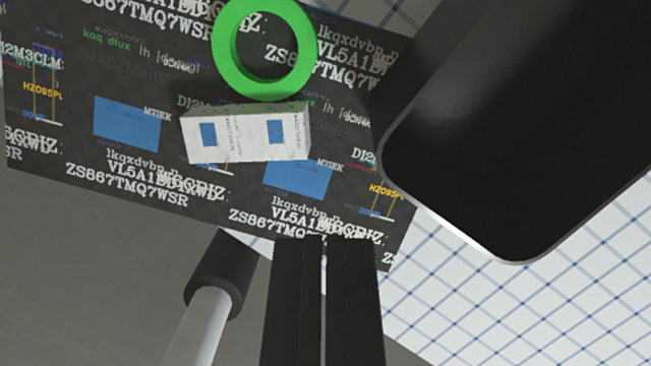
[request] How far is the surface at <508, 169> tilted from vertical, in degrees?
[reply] 0 deg.
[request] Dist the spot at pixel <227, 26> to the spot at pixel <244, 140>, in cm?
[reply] 12 cm.
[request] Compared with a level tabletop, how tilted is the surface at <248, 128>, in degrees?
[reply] 0 deg.
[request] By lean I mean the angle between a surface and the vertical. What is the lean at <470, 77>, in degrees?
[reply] 90 deg.
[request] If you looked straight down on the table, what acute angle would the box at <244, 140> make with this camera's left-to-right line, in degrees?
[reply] 3 deg.
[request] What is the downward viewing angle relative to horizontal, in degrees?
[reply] 65 deg.
